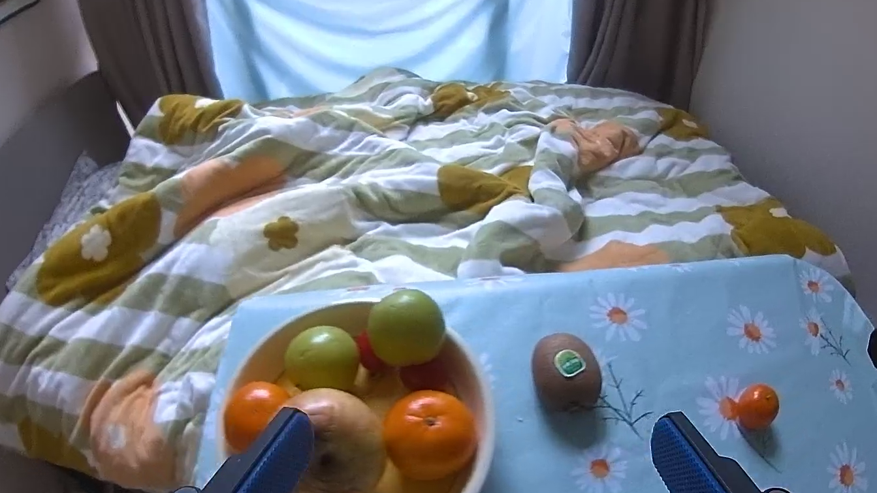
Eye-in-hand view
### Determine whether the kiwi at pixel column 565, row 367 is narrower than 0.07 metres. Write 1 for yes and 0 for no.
1

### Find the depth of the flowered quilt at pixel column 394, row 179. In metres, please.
0.717

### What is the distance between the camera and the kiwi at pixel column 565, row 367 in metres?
0.274

